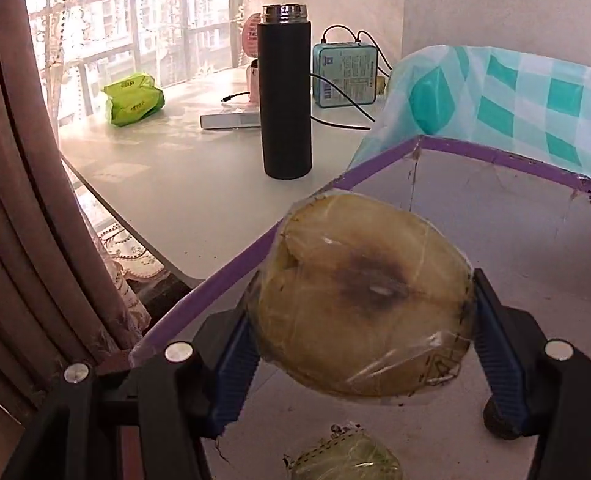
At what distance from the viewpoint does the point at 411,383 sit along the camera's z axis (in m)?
0.09

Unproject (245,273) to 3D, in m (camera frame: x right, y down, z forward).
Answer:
(-0.030, 0.020, 0.227)

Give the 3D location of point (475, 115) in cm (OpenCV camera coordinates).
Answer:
(22.5, -15.5, 41.6)

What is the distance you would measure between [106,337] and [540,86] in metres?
0.91

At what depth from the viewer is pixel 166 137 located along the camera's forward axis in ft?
2.08

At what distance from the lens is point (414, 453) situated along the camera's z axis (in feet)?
0.72

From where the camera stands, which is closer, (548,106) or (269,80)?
(269,80)

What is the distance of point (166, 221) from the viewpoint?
0.43 meters

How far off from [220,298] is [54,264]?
0.49m

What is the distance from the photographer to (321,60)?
653 millimetres

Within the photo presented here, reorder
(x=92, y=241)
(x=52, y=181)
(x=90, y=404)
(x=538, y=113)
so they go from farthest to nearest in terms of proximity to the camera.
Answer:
(x=92, y=241)
(x=52, y=181)
(x=538, y=113)
(x=90, y=404)

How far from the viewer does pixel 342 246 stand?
0.10 meters

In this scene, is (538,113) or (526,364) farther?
(538,113)

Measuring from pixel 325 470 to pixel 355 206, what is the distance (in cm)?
15.3

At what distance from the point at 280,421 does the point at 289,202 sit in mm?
260

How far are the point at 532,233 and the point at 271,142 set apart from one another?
32.2 centimetres

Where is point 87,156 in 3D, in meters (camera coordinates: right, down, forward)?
(-0.385, -0.133, 0.600)

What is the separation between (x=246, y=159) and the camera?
0.54 m

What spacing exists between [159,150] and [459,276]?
0.58 meters

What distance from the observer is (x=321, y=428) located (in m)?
0.25

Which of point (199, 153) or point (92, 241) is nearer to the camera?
point (199, 153)

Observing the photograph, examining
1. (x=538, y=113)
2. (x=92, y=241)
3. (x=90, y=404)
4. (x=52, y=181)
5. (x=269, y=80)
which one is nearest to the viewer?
(x=90, y=404)

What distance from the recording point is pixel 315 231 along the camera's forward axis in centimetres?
10.6
